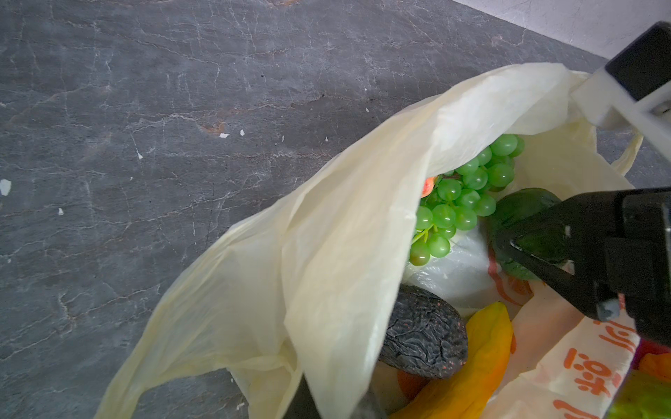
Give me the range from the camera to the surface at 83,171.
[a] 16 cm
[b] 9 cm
a
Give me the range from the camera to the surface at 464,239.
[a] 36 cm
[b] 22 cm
b
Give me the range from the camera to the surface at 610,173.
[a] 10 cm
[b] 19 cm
b
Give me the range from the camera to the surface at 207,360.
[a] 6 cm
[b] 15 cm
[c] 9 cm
b
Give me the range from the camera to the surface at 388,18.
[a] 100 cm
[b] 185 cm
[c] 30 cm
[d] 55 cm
c
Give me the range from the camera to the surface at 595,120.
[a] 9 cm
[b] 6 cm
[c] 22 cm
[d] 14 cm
d
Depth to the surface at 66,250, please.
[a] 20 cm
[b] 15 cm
b
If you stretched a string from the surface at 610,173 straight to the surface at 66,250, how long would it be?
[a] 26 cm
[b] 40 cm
b
